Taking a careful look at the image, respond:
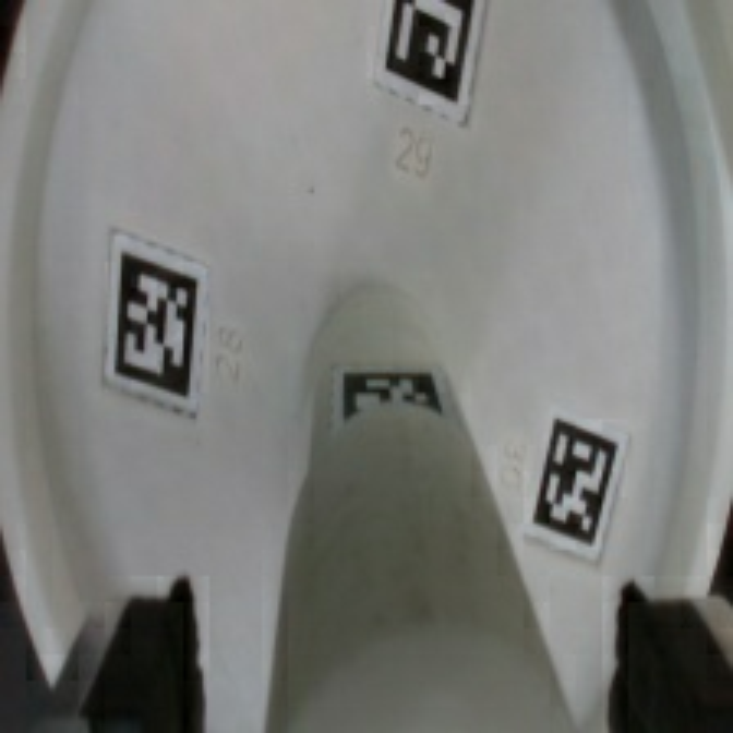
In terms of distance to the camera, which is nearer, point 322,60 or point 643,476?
point 322,60

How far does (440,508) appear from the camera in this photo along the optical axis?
74 millimetres

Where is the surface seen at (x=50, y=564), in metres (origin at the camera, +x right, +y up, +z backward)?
(-0.090, -0.032, -0.146)

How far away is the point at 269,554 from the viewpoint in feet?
0.51

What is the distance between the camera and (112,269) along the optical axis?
0.456 ft

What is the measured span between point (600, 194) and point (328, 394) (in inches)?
3.32

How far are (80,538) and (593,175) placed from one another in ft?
0.52

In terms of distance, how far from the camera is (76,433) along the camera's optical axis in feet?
0.48

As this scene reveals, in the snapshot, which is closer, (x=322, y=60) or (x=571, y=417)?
(x=322, y=60)

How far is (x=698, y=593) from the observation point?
15.3 centimetres

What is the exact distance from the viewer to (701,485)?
150 millimetres

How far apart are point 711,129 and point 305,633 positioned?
0.411 ft

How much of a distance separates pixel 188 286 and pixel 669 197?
0.13 m

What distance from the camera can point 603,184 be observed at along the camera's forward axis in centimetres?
14.2

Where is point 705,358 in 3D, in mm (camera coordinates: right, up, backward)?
(94, 0, -147)

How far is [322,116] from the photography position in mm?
135

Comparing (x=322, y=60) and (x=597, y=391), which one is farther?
(x=597, y=391)

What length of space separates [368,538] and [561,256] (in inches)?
3.82

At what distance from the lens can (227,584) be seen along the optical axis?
0.16m

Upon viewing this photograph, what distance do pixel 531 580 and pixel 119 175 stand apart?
0.14 m

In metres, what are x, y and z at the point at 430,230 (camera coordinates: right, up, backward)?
(0.016, 0.020, -0.142)
